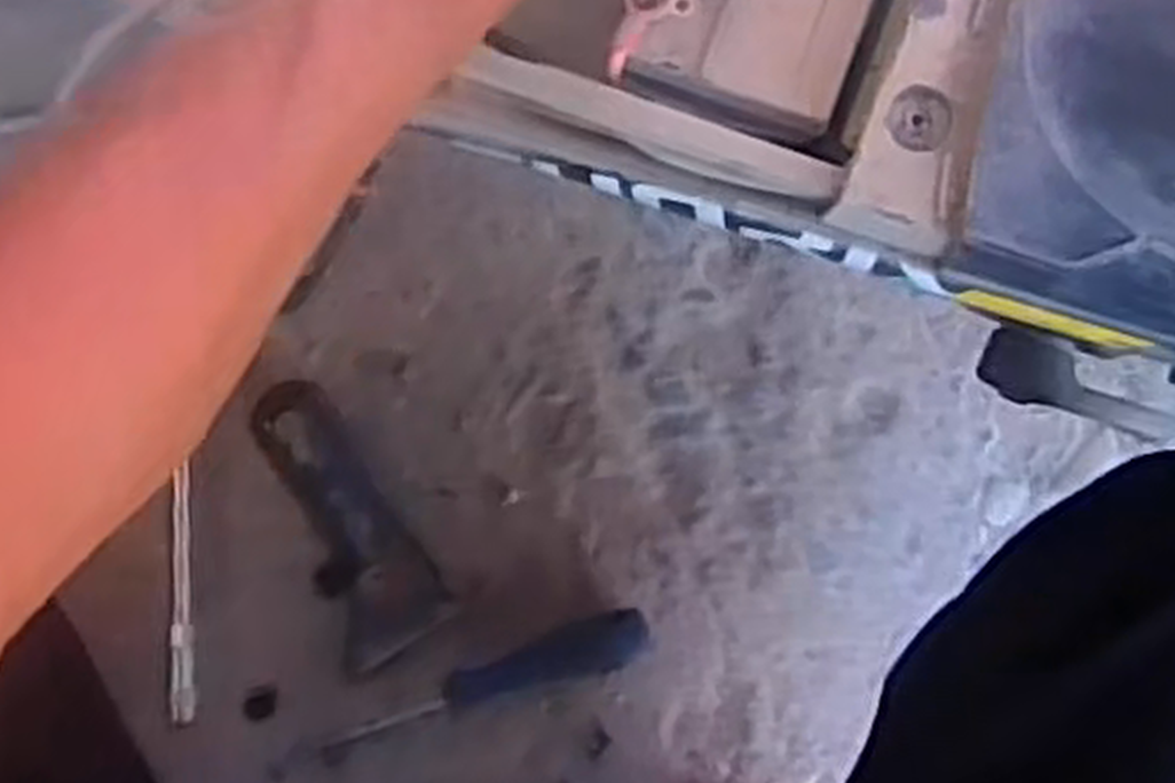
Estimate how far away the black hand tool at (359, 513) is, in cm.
69.1
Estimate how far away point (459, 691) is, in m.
0.68
